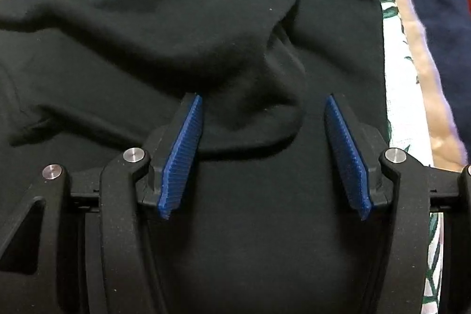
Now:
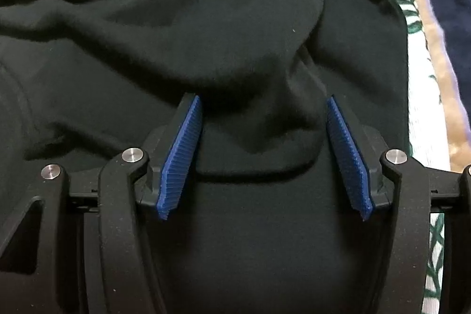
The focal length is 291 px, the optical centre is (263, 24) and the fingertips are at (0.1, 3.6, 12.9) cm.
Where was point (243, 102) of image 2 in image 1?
[223, 79]
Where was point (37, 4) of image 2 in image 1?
out of view
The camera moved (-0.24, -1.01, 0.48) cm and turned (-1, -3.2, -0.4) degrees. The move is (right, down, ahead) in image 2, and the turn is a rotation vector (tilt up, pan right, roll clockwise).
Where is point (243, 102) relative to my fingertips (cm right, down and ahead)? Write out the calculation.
Match in image 1: (223, 79)
Lens distortion: small
Without the rotation = (223, 79) rotated by (1, 3.2, 0.4) degrees = (239, 73)
Parallax in y = 73 - 102 = -29 px
Pixels from centre = 73 - 24 = 49 px
Depth = (focal length * move down - pixels from centre * move ahead) / parallax = (291 * (-1.01) - 49 * 0.48) / (-29) = (-293.91 - 23.52) / (-29) = -317.43 / (-29) = 10.9 cm
Right of the camera = (x - centre x) * depth / focal length = (243 - 263) * 10.9 / 291 = -0.7 cm
Down from the camera = (y - centre y) * depth / focal length = (102 - 24) * 10.9 / 291 = 2.9 cm
Offset = (right, down, depth) - fingertips = (-0.7, 2.9, 10.9) - (0.1, 3.6, 12.9) = (-0.8, -0.7, -2.0) cm
Would closing now pinch that exact spot? maybe
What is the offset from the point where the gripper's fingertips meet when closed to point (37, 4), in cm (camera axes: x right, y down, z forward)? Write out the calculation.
Match in image 1: out of view, so can't triangulate
Depth by eye: about 14.6 cm
Right of the camera: about -14.7 cm
Down from the camera: about -1.3 cm
Offset = (right, down, depth) - fingertips = (-14.7, -1.3, 14.6) - (0.1, 3.6, 12.9) = (-14.8, -4.9, 1.7) cm
Would closing now pinch that exact spot? no
